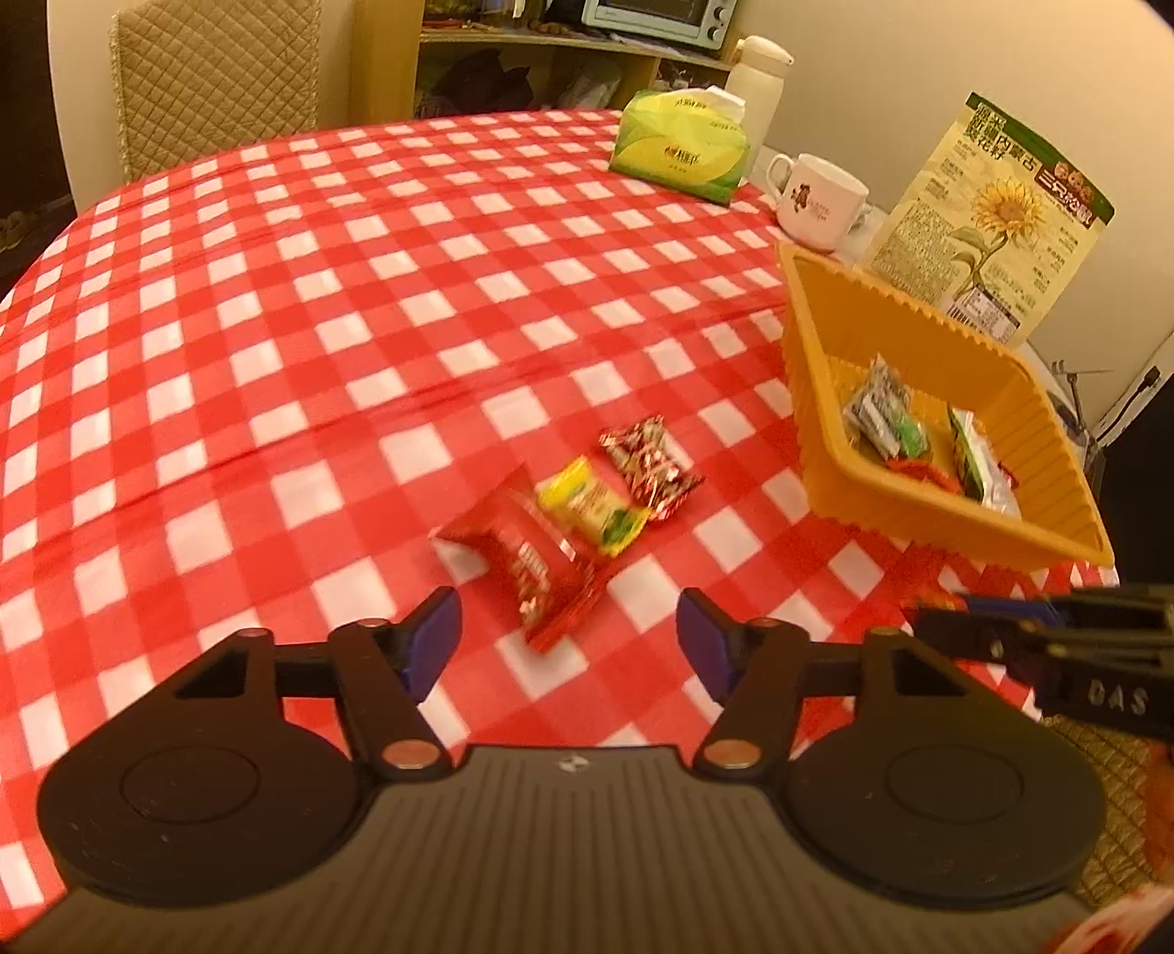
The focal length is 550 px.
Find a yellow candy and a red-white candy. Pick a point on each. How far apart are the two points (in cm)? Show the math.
Yellow candy: pixel (591, 507), depth ≈ 24.8 cm
Red-white candy: pixel (650, 467), depth ≈ 26.6 cm
Difference in the image plane ≈ 3.4 cm
Depth difference = 26.6 - 24.8 = 1.8 cm
Total distance = sqrt(difference in the image plane^2 + depth difference^2) = sqrt(3.4^2 + 1.8^2) = 3.8 cm
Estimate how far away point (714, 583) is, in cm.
25.0
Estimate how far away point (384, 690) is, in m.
0.076
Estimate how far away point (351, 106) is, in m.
1.061
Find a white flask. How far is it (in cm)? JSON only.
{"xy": [760, 78], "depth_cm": 50.7}
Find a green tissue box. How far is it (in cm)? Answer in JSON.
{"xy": [683, 147], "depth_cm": 48.3}
